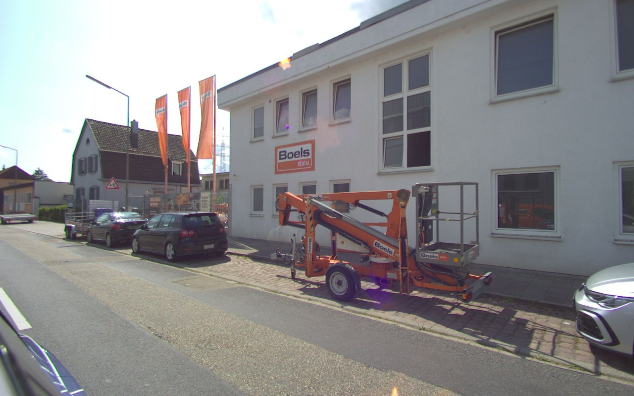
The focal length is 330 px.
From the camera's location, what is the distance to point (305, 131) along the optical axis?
11.0 m

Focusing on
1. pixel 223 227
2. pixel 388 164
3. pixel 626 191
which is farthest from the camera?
pixel 223 227

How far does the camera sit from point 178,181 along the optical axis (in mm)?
37135

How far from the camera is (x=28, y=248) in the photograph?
11.0 meters

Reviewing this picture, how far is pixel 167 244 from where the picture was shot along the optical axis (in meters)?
9.44

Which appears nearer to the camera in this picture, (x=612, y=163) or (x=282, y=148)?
(x=612, y=163)

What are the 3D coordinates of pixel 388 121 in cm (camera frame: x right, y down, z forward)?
(209, -200, 904)

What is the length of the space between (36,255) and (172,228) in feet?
12.7

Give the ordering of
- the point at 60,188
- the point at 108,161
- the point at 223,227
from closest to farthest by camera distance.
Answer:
the point at 223,227, the point at 108,161, the point at 60,188

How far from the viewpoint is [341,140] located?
393 inches

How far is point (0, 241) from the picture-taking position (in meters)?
13.1

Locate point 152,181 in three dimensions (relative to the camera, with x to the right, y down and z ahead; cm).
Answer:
(-1709, -160, 3515)

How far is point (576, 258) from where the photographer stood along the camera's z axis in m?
6.14

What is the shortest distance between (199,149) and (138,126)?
87.5ft

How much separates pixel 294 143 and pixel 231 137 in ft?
12.8

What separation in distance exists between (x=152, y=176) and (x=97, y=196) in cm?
534

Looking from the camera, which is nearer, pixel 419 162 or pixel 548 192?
pixel 548 192

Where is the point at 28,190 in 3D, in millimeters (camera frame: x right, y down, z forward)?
(-33362, -707, 38727)

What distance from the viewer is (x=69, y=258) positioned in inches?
357

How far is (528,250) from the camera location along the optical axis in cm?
668

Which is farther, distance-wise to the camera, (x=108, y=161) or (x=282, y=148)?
(x=108, y=161)

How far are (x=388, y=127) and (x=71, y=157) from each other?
4018 cm

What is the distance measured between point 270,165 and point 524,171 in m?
8.01
